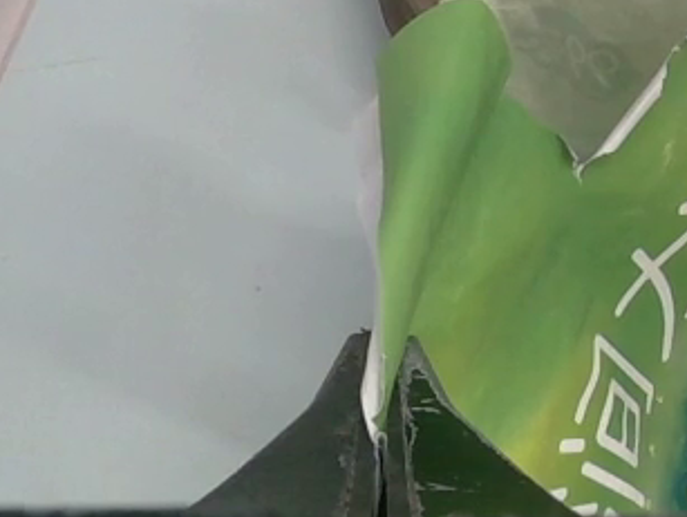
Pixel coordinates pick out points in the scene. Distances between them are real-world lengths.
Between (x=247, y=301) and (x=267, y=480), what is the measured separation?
37.9cm

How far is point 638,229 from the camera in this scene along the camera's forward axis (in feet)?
0.667

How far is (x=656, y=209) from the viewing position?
0.674ft

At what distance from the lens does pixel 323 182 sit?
46.4 cm

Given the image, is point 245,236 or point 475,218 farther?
point 245,236

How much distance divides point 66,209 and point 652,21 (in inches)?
15.63

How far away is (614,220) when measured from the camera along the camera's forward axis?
7.72 inches

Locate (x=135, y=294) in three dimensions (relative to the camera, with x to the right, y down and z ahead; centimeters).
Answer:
(-11.5, 1.9, 49.3)

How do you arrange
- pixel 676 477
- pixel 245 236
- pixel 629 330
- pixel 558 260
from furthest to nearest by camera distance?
pixel 245 236, pixel 676 477, pixel 629 330, pixel 558 260

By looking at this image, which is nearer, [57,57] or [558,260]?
[558,260]

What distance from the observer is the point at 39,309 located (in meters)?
0.516

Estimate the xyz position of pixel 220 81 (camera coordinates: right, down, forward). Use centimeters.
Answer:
(-7.0, -10.2, 50.6)

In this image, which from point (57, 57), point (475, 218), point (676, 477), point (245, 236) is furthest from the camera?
point (57, 57)

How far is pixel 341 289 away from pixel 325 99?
0.351 feet

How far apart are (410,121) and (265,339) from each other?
0.325 metres

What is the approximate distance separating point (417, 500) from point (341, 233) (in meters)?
0.374

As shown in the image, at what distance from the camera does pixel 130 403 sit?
1.568 ft

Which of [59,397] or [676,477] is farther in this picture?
[59,397]

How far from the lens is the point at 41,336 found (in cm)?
51.2

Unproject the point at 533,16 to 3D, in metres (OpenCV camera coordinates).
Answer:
(0.049, -0.063, 0.223)

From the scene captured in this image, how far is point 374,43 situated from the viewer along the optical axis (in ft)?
1.547

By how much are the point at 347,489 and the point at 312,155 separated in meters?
0.394

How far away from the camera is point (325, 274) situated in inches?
17.77
